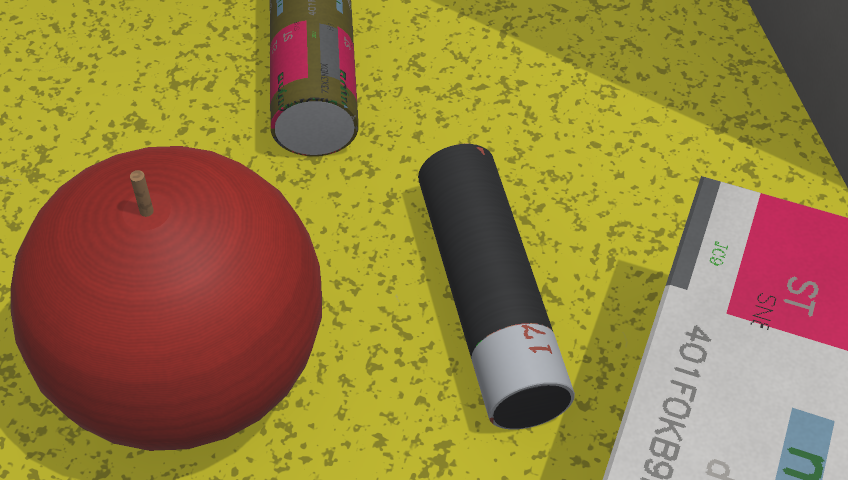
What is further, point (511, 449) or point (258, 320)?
point (511, 449)

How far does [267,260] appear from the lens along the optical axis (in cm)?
23.6

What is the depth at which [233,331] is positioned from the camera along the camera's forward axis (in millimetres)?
230

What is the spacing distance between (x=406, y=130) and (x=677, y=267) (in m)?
0.095

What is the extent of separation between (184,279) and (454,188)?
7.8 cm

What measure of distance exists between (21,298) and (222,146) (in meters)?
0.089

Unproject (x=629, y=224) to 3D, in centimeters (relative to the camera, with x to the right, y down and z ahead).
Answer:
(4.8, -0.4, 30.2)

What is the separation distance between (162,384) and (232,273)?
0.023 metres

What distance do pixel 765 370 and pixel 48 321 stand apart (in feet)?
0.427

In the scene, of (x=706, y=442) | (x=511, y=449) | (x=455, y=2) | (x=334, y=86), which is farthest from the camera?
(x=455, y=2)

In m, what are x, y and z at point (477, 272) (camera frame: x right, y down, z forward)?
(0.011, 0.007, 0.272)

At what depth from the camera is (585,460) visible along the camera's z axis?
26.5cm

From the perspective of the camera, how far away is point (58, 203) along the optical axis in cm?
24.0

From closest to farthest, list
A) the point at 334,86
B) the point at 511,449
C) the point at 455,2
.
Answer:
the point at 511,449
the point at 334,86
the point at 455,2

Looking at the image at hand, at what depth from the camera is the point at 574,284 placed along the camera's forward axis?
292 millimetres

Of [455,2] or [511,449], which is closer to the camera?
[511,449]

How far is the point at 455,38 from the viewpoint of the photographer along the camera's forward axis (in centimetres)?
33.8

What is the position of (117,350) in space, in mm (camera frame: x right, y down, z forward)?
(-54, 20, 226)

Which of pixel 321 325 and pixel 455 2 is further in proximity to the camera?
pixel 455 2

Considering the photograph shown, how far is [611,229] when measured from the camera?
0.301 meters

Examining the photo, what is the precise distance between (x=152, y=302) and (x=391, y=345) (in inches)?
2.76

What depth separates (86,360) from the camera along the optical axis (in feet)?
0.749

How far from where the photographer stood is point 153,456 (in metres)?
0.265
